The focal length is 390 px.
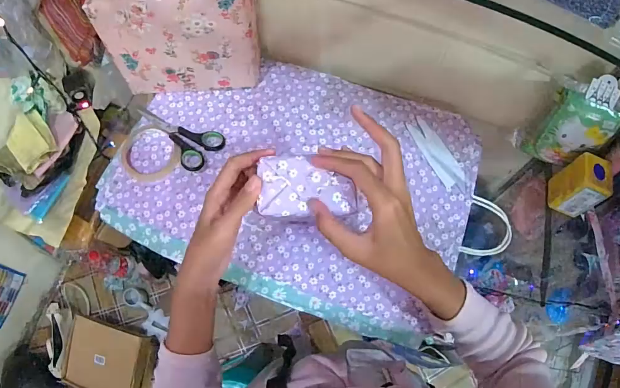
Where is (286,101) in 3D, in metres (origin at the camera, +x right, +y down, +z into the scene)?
(-0.034, -0.137, 0.569)

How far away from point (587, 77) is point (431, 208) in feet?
0.93

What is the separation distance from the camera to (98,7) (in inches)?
15.22

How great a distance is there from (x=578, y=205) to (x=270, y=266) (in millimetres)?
471

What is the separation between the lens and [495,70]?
1.542 ft

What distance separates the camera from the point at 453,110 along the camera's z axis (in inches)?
22.71

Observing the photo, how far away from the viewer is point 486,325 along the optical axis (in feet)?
1.23

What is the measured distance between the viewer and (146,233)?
502 mm

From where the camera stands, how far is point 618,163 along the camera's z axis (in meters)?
0.44

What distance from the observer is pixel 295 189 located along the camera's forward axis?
35.0 cm

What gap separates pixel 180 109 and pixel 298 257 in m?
0.29

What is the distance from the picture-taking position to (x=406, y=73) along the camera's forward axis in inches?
21.84

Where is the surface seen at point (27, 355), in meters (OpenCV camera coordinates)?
(-1.003, 0.656, 1.069)

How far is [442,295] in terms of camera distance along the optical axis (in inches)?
13.97

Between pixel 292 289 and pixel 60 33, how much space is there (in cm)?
55.3

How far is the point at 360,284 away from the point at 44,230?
84.6cm

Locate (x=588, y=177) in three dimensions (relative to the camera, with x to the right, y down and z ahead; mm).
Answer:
(394, -5, 443)
